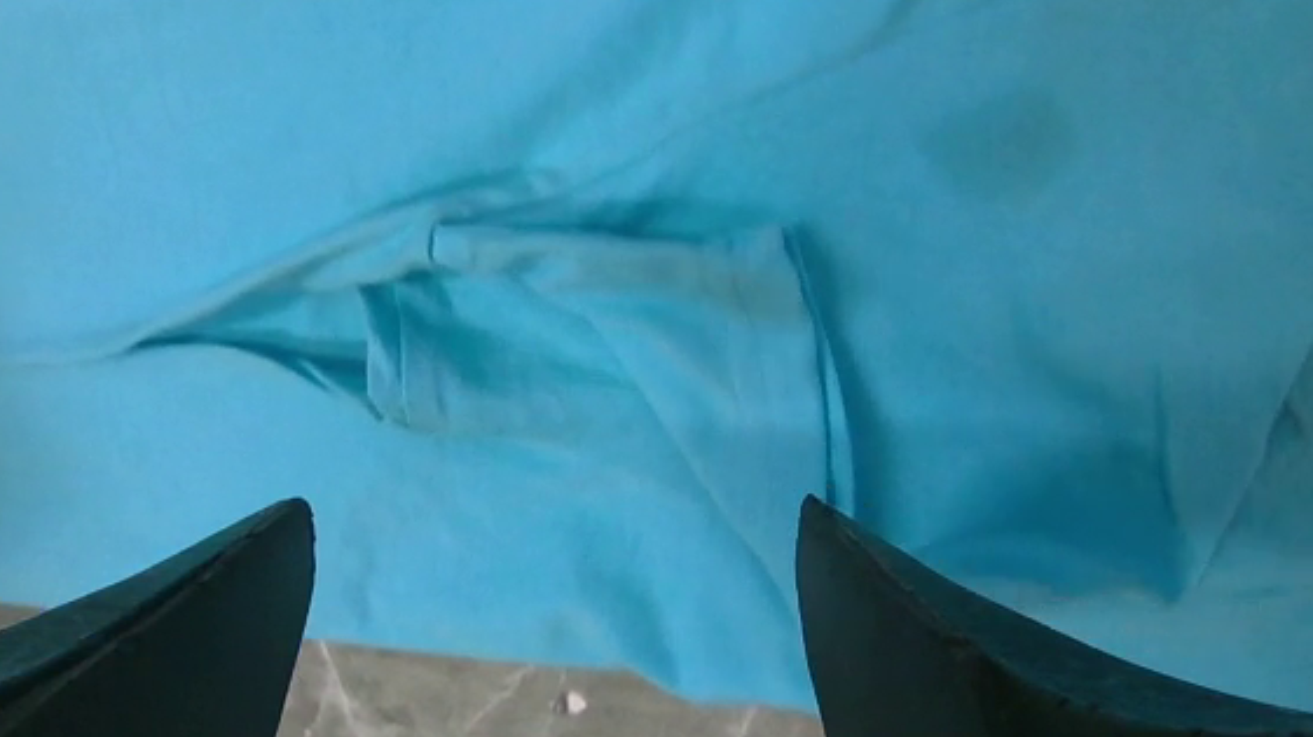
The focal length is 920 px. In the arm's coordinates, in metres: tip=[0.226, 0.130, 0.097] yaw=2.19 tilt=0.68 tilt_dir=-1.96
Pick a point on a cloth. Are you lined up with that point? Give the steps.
Cloth: pixel (546, 214)
Spot straight below the gripper: (697, 390)
Error right in the image: about -0.036 m
Error up in the image: about 0.041 m
Image right, in the arm's axes = (cos(yaw), sin(yaw)) = (cos(2.19), sin(2.19)) = (-0.580, 0.814)
Image up, in the arm's axes = (-sin(yaw), cos(yaw)) = (-0.814, -0.580)
Move = error right * image right + error up * image up = -0.036 * (-0.580, 0.814) + 0.041 * (-0.814, -0.580) = (-0.012, -0.053) m
New position = tip + move = (0.226, 0.130) + (-0.012, -0.053) = (0.214, 0.077) m
Length of the move = sqrt((-0.012)^2 + (-0.053)^2) = 0.054 m
Lined up (within 0.02 m)? 0.054 >= 0.02, so no
